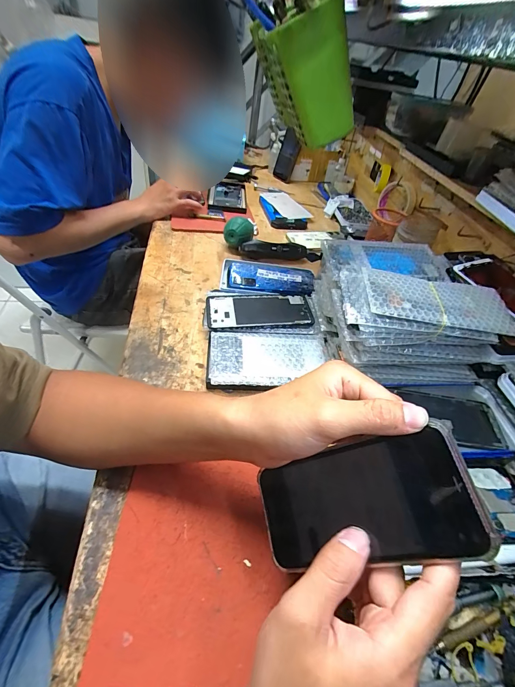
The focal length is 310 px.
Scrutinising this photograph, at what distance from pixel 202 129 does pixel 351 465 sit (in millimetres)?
953

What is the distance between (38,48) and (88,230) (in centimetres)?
24.8

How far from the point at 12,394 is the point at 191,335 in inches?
9.07

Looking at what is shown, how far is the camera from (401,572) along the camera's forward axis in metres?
0.19

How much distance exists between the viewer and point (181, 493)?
30.7cm

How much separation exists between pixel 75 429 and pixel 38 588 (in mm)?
255

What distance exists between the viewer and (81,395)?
297 millimetres

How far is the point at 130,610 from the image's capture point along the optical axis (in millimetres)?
242

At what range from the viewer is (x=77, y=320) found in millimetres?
804

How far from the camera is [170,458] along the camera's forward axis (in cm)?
26.7

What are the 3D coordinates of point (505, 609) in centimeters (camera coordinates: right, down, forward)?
(21.2, 22.7, 26.8)

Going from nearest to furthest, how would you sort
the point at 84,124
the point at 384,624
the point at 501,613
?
the point at 384,624, the point at 501,613, the point at 84,124

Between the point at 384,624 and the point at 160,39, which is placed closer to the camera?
the point at 384,624

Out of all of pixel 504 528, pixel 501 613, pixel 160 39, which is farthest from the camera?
pixel 160 39

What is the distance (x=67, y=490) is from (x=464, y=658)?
0.48 meters

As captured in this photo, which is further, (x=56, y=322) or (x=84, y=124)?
(x=56, y=322)

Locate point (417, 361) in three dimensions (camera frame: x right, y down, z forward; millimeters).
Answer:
(193, 22, 378)

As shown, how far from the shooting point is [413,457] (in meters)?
0.20

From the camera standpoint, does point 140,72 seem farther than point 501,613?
Yes

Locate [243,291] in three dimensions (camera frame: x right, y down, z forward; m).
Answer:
(-0.023, -0.088, 0.527)

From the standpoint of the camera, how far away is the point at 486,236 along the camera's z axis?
19.50 inches

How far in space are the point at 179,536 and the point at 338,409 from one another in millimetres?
200

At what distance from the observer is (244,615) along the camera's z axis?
0.25m
